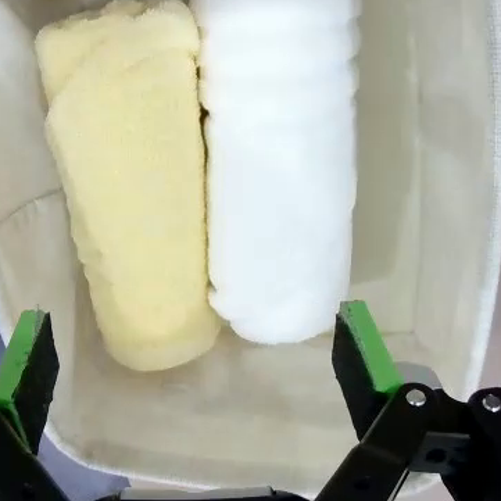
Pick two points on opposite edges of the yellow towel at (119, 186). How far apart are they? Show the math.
True span ≈ 7.0 cm
Endpoints: (65, 190), (202, 180)
Span in the image = √((202 − 65)² + (190 − 180)²) = 137 px
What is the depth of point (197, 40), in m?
0.226
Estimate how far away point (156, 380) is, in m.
0.309
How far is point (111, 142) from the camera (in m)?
0.229
